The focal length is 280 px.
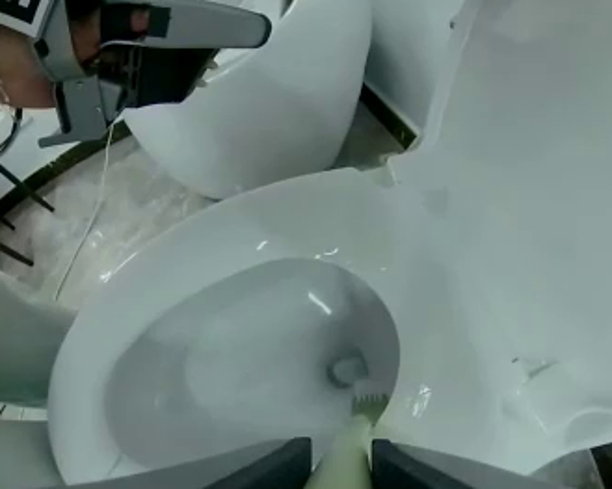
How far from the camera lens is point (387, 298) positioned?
257 mm

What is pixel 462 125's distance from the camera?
25.3 cm

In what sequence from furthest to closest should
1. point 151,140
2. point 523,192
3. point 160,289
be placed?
point 151,140, point 160,289, point 523,192

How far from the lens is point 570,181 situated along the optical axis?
0.160 meters

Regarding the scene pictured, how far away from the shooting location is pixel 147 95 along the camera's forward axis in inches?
8.70

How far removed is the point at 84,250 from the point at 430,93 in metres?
1.284

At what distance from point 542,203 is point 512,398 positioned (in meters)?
0.161

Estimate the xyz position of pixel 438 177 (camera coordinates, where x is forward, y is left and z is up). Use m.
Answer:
(0.290, -0.142, 0.078)

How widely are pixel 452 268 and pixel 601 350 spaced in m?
0.143

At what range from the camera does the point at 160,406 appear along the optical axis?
1.008 ft

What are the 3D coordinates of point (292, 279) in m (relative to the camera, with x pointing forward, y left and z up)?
(0.338, 0.016, -0.042)

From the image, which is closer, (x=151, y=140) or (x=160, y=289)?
(x=160, y=289)

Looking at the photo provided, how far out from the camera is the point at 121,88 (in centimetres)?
18.4

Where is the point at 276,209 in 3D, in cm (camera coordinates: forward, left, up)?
(29.7, 3.1, 3.7)

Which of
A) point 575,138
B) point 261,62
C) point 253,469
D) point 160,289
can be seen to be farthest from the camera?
point 261,62

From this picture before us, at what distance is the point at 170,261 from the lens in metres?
0.286

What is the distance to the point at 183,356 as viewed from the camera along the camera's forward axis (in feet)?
1.165

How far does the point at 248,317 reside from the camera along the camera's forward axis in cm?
36.5

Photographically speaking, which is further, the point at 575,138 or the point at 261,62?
the point at 261,62

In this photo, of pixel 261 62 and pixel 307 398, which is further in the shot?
pixel 261 62

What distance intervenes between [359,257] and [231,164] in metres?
0.584

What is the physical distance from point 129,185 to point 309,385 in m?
1.088

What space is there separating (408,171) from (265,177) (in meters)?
0.590
